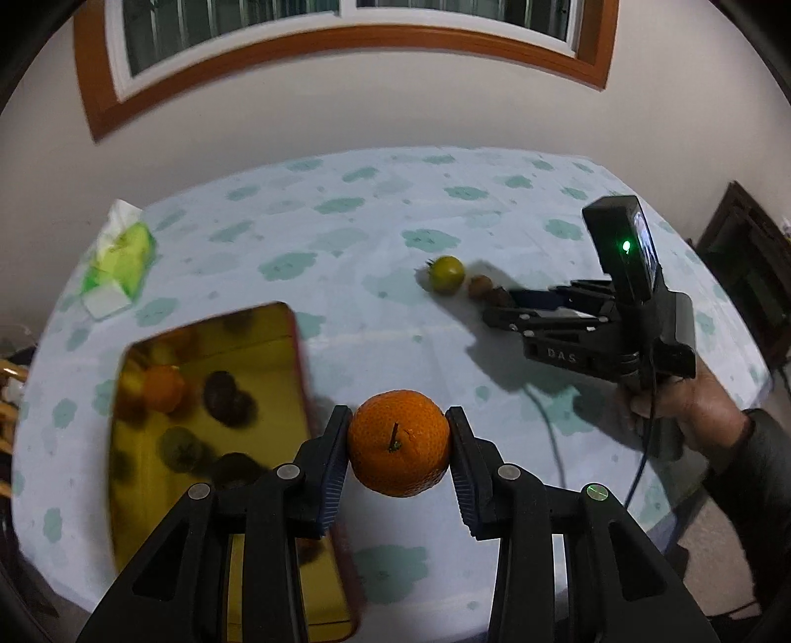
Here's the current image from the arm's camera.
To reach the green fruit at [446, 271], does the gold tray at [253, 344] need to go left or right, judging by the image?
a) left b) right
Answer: b) right
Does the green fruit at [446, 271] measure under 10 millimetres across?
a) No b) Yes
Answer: a) No
